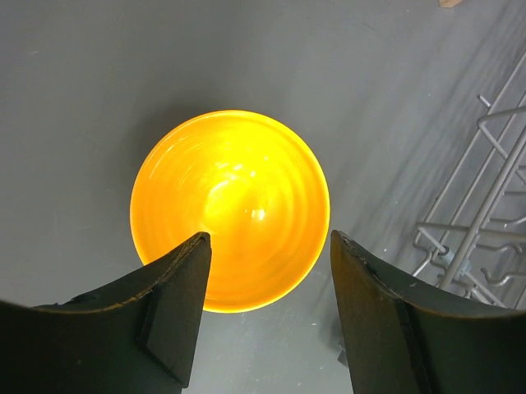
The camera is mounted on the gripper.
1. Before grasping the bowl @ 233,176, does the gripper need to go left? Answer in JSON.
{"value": true}
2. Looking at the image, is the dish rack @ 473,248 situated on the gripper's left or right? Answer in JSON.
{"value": "right"}
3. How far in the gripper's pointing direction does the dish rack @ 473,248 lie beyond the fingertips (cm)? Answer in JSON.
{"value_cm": 9.1}
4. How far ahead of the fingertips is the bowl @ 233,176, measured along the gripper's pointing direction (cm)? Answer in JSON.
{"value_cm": 8.3}
